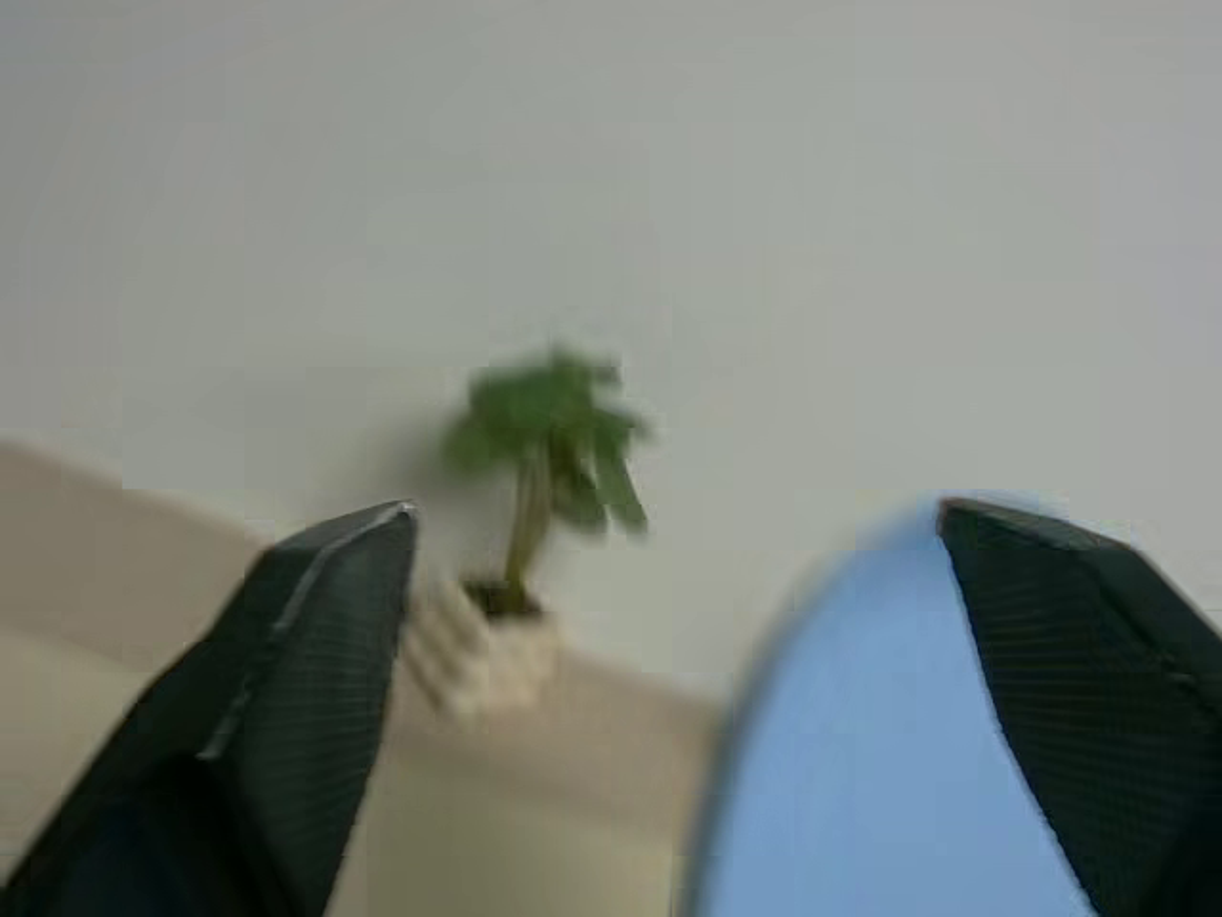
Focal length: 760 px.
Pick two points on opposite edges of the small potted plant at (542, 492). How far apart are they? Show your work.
Real size ≈ 27.6 cm
Edge pixels: (503, 707), (569, 352)
Size in pixels = √((569 − 503)² + (707 − 352)²) = 361 px
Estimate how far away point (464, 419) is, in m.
0.531
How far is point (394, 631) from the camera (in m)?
0.095
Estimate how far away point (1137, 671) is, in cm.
6.6
